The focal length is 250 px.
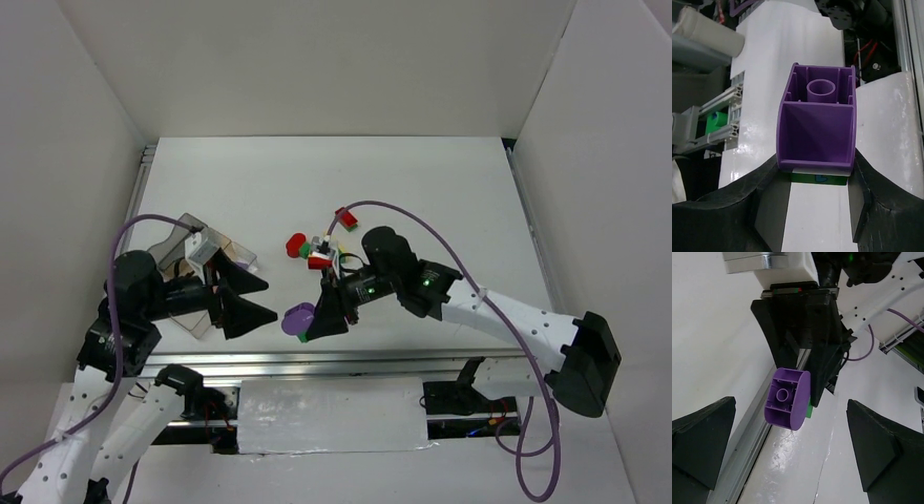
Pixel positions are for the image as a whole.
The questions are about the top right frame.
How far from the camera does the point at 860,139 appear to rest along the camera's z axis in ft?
1.309

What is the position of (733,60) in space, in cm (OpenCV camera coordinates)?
(-21.2, -22.2, 85.9)

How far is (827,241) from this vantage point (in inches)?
16.32

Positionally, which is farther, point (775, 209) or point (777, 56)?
point (777, 56)

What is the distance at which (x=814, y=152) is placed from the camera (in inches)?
4.58

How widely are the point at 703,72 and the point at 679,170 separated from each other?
86.91 inches

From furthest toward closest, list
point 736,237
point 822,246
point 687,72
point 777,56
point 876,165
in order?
point 687,72 > point 777,56 > point 822,246 > point 876,165 > point 736,237

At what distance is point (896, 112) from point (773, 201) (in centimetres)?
30.5

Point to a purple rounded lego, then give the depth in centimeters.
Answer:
(817, 121), 10.8 centimeters

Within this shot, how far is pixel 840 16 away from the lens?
346mm

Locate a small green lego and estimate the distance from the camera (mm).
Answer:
[814, 178], 121 mm

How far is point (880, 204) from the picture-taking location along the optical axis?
63 mm

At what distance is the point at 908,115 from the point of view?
342mm

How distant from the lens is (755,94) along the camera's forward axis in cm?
69.6

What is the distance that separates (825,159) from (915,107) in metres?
0.279

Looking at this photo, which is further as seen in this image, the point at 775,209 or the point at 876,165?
the point at 876,165

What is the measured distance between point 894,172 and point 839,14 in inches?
9.29

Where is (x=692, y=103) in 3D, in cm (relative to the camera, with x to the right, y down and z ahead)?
(-81.5, -17.5, 204.8)

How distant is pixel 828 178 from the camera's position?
0.120 meters
